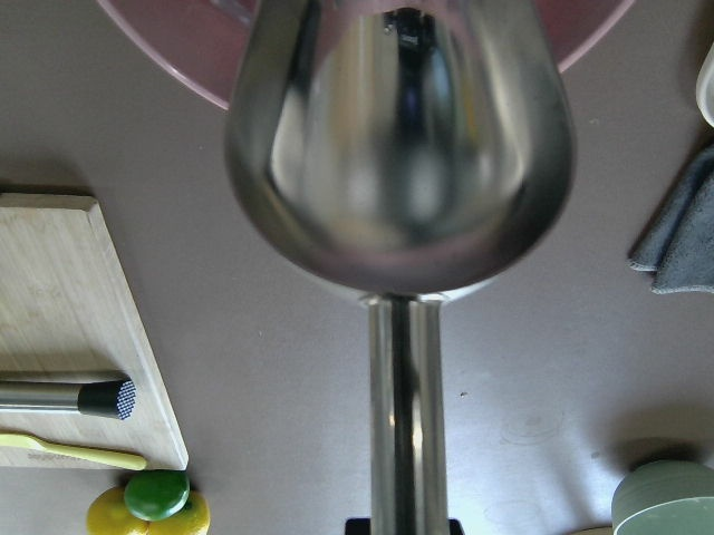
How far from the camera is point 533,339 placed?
0.42 metres

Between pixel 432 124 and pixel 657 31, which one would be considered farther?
pixel 657 31

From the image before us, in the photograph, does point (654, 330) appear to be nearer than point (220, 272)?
No

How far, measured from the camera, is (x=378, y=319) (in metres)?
0.11

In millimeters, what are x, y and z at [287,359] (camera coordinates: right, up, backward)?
(-61, -80, -440)

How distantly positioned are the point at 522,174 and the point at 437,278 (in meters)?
0.04

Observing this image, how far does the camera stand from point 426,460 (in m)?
0.10

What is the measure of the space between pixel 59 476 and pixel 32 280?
0.33 m

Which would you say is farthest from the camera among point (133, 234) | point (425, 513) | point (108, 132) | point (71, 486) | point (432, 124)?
point (71, 486)

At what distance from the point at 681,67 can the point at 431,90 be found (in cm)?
22.7

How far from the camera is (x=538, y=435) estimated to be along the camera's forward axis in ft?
1.71

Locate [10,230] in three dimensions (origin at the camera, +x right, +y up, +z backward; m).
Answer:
(-0.222, 0.023, -0.329)

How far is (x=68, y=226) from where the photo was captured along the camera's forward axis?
0.33 meters

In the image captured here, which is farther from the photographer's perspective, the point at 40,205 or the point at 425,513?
the point at 40,205

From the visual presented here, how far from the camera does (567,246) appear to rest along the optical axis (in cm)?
35.9

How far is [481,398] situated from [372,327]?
1.295 feet

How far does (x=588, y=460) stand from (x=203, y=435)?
406 millimetres

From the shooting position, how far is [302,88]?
0.428ft

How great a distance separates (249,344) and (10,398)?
0.637 ft

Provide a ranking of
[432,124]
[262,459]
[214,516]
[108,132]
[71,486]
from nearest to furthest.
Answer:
[432,124] → [108,132] → [262,459] → [71,486] → [214,516]

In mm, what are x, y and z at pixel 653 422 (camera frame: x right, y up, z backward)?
(289, -154, -505)

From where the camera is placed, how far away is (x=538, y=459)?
21.71 inches

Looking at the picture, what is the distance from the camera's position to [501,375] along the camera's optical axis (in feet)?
1.49
